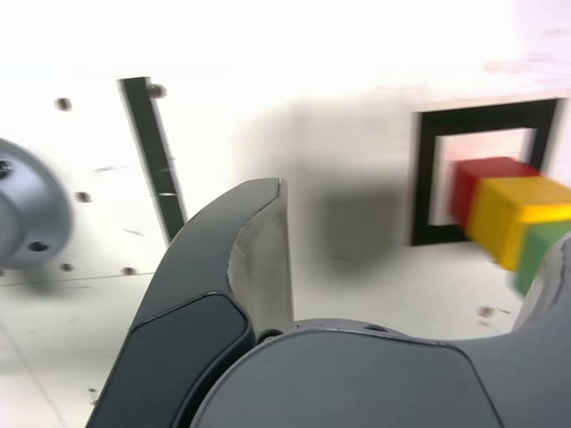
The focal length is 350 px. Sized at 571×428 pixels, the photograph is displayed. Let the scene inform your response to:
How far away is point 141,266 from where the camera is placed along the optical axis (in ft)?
0.932

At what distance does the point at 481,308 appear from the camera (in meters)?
0.308

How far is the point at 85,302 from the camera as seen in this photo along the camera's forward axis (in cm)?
30.1

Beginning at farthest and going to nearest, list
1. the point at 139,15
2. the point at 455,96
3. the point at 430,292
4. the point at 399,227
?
the point at 430,292 > the point at 399,227 > the point at 455,96 > the point at 139,15

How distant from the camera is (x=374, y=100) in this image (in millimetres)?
227

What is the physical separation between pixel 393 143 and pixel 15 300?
33.8cm

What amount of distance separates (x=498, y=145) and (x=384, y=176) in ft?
0.264

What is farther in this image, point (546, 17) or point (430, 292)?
point (430, 292)

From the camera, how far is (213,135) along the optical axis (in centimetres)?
23.7

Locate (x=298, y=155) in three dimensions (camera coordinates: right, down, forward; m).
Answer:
(0.011, -0.041, 0.243)

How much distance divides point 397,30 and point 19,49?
23.1 centimetres

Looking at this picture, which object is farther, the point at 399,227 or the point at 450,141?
the point at 399,227

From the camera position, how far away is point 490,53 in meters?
0.215

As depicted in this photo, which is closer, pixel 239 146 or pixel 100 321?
pixel 239 146

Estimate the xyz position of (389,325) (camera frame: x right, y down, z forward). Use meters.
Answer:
(0.097, 0.101, 0.316)

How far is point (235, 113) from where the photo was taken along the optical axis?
230mm

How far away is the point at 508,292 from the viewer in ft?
0.983

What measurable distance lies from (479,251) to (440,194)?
0.218 ft

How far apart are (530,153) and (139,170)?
10.92 inches

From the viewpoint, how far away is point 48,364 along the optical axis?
335mm

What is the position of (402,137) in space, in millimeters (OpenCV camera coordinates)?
(82, -53, 238)

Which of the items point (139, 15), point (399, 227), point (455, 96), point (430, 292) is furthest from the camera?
point (430, 292)
